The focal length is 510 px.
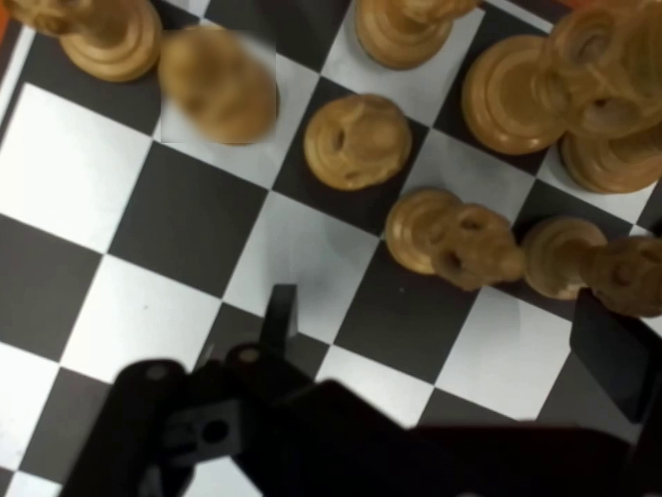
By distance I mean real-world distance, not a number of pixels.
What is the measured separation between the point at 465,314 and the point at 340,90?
85 millimetres

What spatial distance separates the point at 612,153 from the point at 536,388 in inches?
3.31

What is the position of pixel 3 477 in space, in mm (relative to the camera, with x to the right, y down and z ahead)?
(-109, 76, 171)

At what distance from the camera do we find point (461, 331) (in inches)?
6.84

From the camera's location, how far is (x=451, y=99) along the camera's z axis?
0.533ft

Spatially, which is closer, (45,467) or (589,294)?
(589,294)

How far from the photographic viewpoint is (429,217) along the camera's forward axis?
15.1 cm

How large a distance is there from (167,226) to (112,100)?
0.041 meters

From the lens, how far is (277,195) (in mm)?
164

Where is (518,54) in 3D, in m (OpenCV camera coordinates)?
(0.056, -0.058, 0.150)

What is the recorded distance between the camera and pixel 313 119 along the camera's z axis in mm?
152

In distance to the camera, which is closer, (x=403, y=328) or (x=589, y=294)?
(x=589, y=294)

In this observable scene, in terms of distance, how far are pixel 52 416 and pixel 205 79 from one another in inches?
5.10

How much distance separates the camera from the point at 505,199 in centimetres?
16.8

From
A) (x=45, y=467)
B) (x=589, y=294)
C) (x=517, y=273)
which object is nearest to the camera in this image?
(x=517, y=273)

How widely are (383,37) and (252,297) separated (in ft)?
0.297

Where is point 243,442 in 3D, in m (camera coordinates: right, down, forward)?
(-0.020, 0.044, 0.115)

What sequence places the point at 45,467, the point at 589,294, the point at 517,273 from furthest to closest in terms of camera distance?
the point at 45,467
the point at 589,294
the point at 517,273

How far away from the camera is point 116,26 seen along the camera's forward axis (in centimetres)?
13.7

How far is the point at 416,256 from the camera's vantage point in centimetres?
15.6

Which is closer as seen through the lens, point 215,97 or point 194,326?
point 215,97

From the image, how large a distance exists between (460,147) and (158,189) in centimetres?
9.8

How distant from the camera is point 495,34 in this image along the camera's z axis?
0.160m
